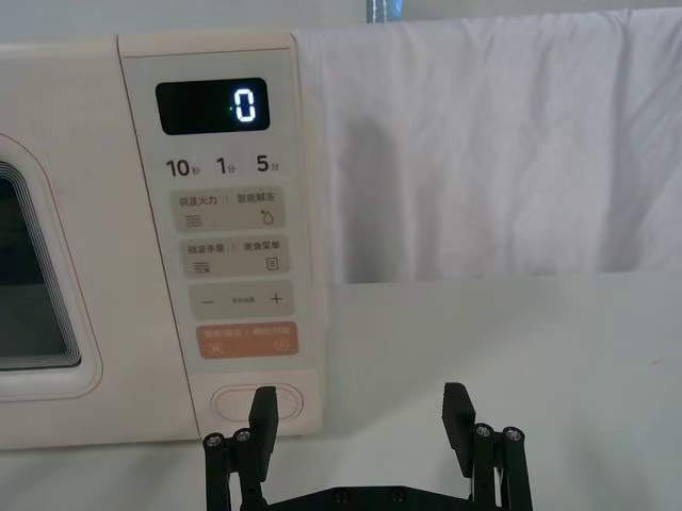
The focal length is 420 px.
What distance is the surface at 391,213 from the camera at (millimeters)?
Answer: Maybe 574 millimeters.
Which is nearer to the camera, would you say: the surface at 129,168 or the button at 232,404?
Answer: It looks like the surface at 129,168 is nearer.
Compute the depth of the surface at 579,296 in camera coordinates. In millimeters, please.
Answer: The camera is 462 millimeters from the surface at 579,296.
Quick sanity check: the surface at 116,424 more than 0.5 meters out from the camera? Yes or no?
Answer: No.
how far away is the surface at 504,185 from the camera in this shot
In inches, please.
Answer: Roughly 22.1 inches from the viewpoint.
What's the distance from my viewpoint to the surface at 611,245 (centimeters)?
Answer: Roughly 58.8 centimeters from the viewpoint.
